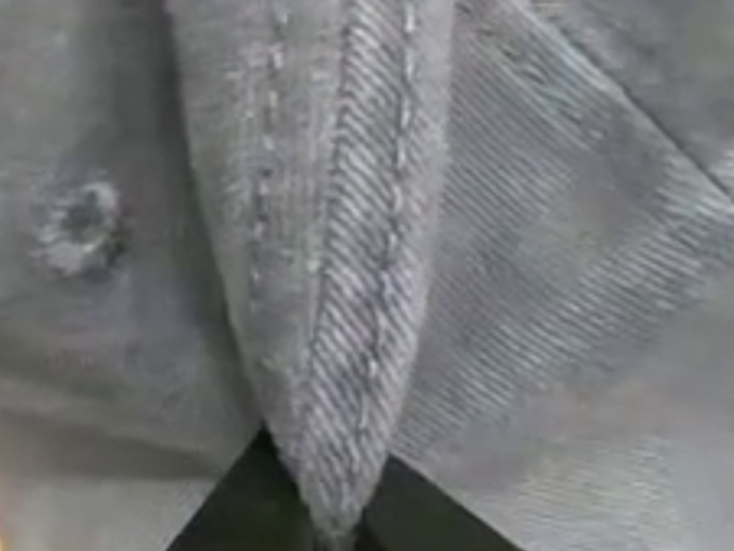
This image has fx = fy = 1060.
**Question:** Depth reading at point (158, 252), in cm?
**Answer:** 10.8 cm

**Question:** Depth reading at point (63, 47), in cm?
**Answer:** 10.7 cm

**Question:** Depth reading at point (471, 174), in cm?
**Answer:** 11.7 cm

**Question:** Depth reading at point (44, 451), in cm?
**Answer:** 12.3 cm

